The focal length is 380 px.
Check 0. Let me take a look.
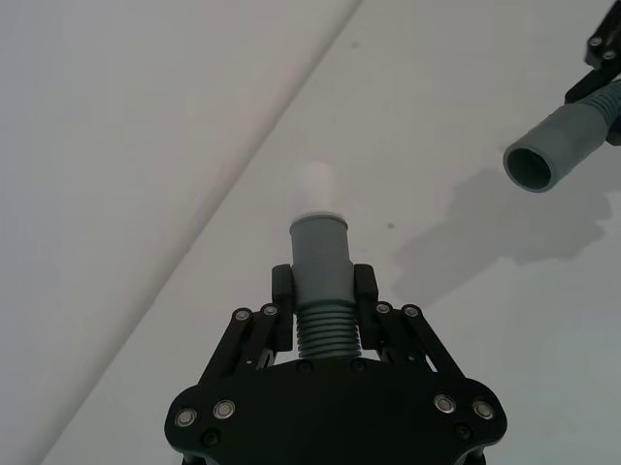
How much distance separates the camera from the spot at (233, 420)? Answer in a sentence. It's roughly 0.091 m from the lens.
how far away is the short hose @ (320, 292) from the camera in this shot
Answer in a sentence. The camera is 0.145 m from the short hose @ (320, 292).
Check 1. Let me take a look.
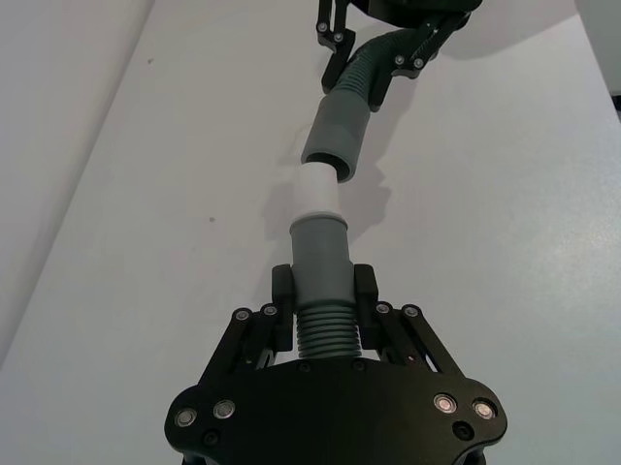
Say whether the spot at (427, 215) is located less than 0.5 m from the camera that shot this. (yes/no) Yes
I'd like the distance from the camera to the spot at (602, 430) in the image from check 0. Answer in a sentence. It's 0.187 m away.
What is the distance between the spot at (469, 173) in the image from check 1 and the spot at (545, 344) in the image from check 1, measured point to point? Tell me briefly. Around 0.142 m, point to point.
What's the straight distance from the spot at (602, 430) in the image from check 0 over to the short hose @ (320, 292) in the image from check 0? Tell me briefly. Roughly 0.164 m.
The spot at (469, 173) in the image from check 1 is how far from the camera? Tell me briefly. Around 0.310 m.
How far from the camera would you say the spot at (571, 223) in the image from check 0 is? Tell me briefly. Roughly 0.264 m.
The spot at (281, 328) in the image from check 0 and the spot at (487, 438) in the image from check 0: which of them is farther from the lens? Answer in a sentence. The spot at (281, 328) in the image from check 0 is deeper.
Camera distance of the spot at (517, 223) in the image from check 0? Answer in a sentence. The camera is 0.267 m from the spot at (517, 223) in the image from check 0.
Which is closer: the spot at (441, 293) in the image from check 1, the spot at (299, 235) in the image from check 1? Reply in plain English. The spot at (299, 235) in the image from check 1, by the look of it.
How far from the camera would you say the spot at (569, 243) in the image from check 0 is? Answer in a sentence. That's 0.253 m.
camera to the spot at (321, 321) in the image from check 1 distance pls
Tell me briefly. About 0.139 m from the camera.
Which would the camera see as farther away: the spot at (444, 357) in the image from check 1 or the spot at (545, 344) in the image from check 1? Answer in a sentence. The spot at (545, 344) in the image from check 1 is more distant.
